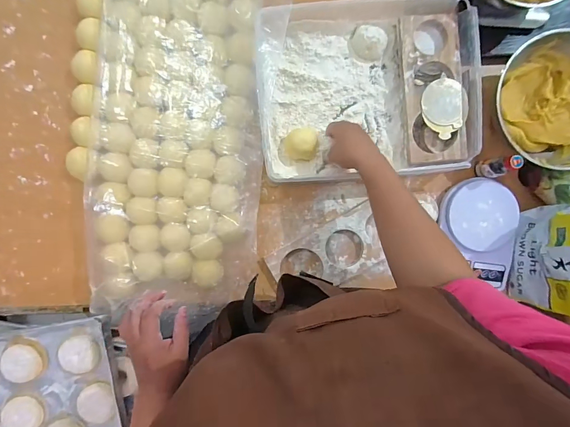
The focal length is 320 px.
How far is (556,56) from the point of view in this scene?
0.540 meters

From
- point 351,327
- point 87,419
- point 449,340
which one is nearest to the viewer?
point 449,340

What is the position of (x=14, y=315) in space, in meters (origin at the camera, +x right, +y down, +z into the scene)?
(-0.501, 0.189, 0.599)

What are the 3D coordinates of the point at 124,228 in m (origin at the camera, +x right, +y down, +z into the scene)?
(-0.279, 0.026, 0.558)

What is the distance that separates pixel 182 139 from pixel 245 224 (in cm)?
18.1

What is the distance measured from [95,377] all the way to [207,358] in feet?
1.307

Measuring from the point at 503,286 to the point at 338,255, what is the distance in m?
0.306

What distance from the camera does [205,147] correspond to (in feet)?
1.820

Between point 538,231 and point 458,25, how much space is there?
1.247ft

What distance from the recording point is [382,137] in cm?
57.2

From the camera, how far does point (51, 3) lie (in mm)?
602

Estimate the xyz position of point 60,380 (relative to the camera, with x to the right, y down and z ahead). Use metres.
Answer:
(-0.381, 0.284, 0.543)

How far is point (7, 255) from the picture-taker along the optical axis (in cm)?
59.0

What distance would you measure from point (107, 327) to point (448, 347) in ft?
1.699

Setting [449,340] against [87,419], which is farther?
[87,419]

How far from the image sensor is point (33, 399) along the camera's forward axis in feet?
1.790

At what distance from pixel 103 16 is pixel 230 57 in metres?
0.220

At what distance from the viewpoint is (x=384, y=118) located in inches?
22.55

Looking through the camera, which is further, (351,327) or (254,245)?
(254,245)

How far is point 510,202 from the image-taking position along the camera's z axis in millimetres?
545

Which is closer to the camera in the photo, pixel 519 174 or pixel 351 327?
pixel 351 327

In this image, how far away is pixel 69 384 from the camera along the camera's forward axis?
0.548 metres

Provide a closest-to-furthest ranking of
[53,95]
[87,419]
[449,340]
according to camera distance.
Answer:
[449,340] → [87,419] → [53,95]
